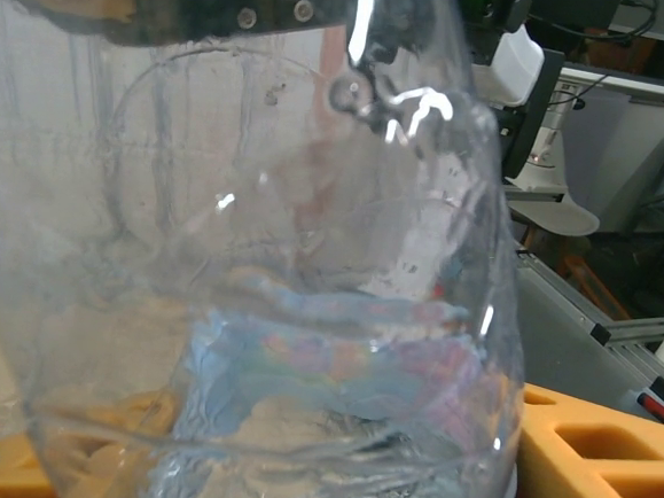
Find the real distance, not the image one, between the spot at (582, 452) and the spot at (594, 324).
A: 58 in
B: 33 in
B
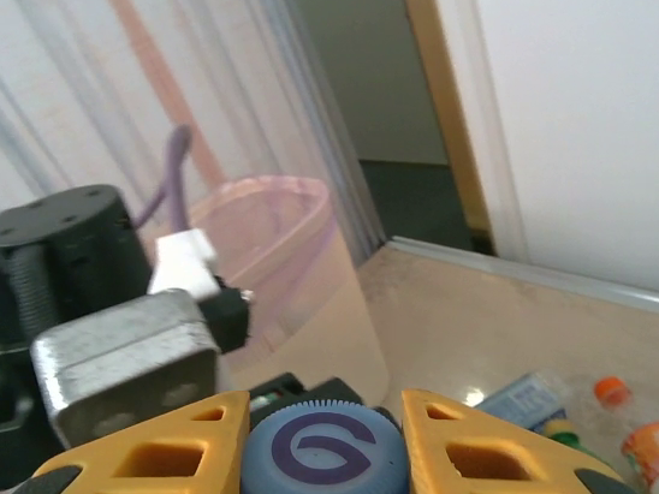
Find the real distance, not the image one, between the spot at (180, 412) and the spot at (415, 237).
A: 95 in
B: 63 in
A
